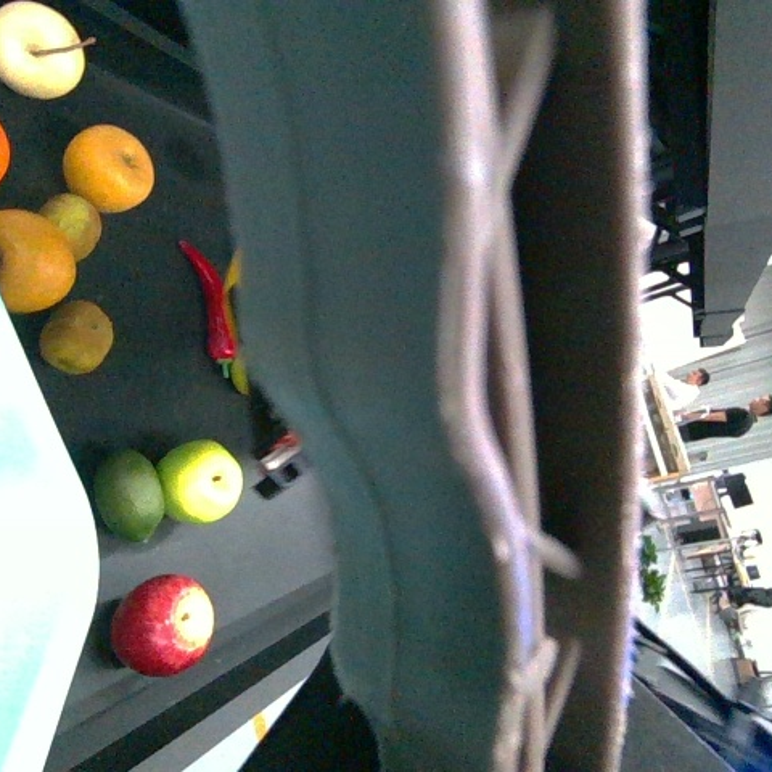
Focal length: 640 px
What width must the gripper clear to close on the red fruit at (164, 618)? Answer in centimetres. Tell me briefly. roughly 7.8 centimeters
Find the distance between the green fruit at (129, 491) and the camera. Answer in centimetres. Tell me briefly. Looks like 52.5 centimeters.
